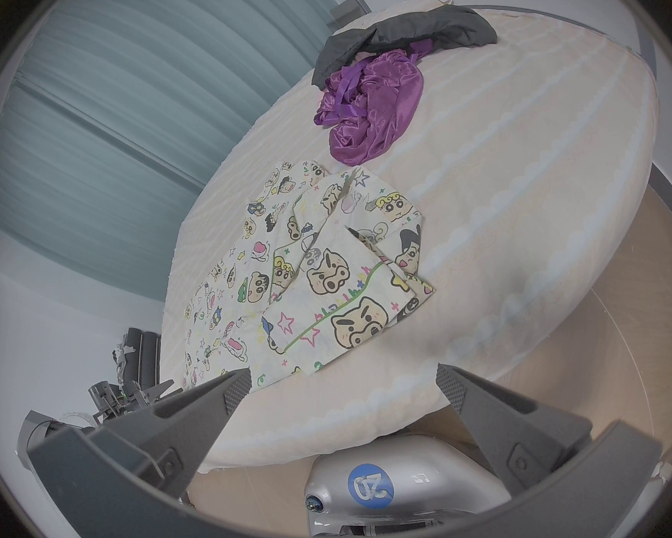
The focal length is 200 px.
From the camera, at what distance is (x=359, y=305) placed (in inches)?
6.95

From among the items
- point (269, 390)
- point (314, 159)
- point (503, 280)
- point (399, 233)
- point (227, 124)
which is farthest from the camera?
point (227, 124)

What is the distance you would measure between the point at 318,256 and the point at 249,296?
132mm

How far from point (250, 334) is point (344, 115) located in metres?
0.387

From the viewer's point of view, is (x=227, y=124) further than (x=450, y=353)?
Yes

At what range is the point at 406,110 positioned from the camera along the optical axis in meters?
0.244

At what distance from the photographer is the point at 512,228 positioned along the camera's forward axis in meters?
0.135

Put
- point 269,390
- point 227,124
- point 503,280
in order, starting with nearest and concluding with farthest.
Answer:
point 503,280 < point 269,390 < point 227,124

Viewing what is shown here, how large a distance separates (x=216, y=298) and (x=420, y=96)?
0.575 meters

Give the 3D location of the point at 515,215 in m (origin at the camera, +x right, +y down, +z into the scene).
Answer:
(0.162, -0.049, 0.136)

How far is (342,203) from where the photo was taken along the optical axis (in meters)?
0.265

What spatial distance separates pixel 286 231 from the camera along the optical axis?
29.4 cm

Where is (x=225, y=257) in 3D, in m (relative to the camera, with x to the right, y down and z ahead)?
(-0.261, -0.028, 0.431)

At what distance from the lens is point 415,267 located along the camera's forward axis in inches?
6.86

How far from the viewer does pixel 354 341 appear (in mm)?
170

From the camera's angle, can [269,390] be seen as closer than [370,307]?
No

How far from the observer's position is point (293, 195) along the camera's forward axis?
323mm

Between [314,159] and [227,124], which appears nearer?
[314,159]

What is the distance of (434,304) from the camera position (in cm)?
15.8

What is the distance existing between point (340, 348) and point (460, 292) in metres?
0.117

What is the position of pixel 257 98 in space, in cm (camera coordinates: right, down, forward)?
(-54.6, -118.2, 105.4)

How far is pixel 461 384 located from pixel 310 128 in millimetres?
558

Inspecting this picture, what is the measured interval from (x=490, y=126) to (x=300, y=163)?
1.005 feet
